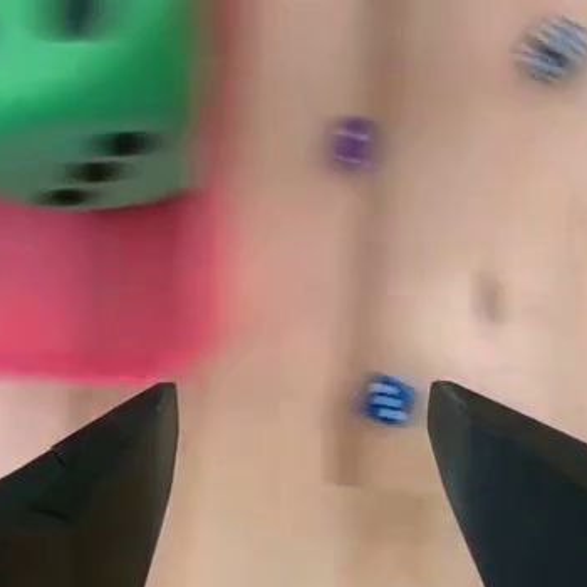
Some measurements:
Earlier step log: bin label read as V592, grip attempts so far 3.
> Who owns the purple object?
I can't tell from the photo.
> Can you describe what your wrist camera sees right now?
I see a blurry view of a light wooden-looking surface with a small blue die between my two dark gripper fingers. A small purple object and a greyish one lie farther up, and a large green die with black pips sits by something pinkish-red at the upper left.
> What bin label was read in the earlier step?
The bin label was read as V592.
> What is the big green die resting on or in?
Something pinkish-red, perhaps a tray.
> What does the small blue die at [386, 403] measure across? (in cm) Write numbers in words.
Two centimetres
